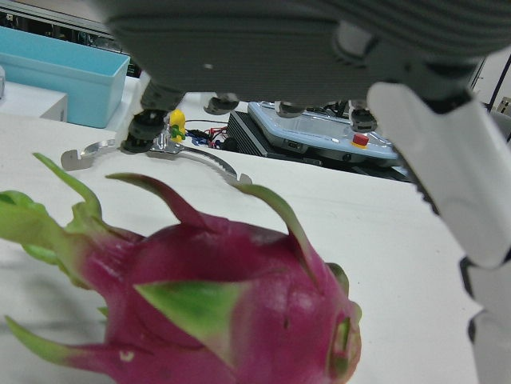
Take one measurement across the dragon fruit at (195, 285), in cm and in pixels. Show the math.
True size ~ 16.5 cm
Endpoints: (56, 265), (358, 309)
Size in pixels = sqrt((358 - 56)**2 + (309 - 265)**2) = 305 px
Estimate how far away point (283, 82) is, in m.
0.094
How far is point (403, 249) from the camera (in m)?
0.414
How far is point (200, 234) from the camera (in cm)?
16.8
